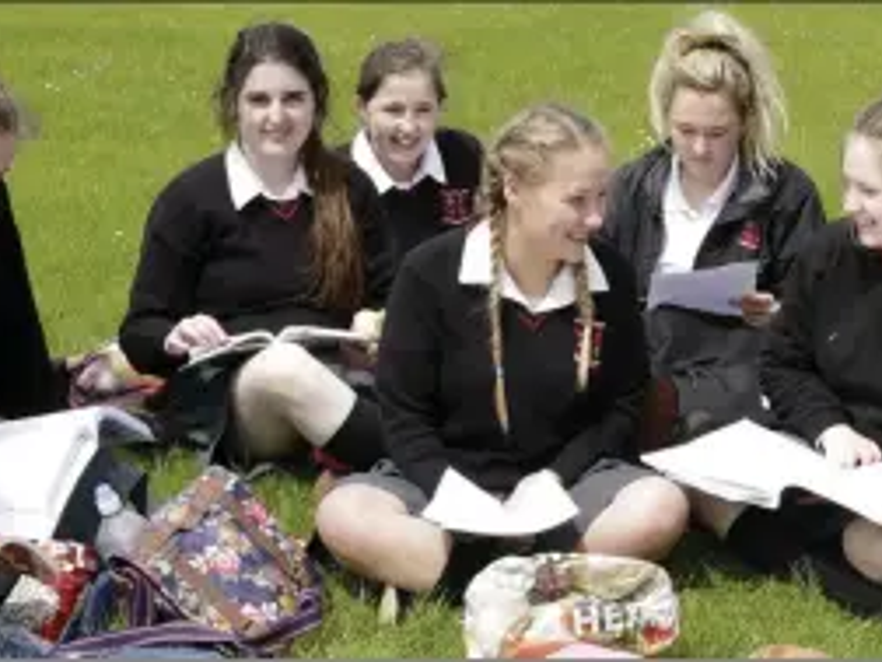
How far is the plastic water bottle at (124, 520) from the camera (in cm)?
532.0
